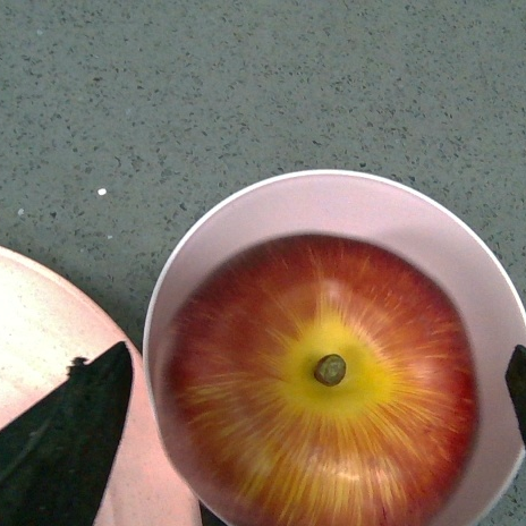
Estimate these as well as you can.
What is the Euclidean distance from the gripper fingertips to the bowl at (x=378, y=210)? 50 mm
